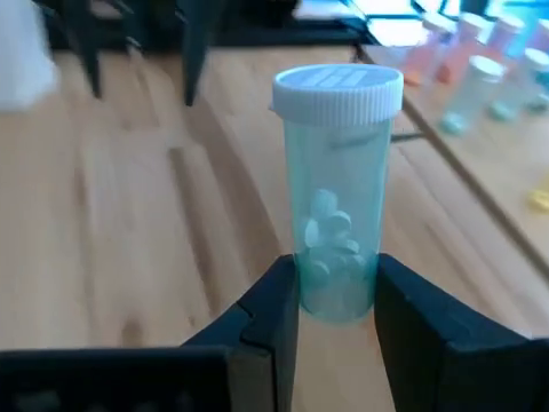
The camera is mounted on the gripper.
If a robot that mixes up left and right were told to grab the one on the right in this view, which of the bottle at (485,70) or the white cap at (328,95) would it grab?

the white cap

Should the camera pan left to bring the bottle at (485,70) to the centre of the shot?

no

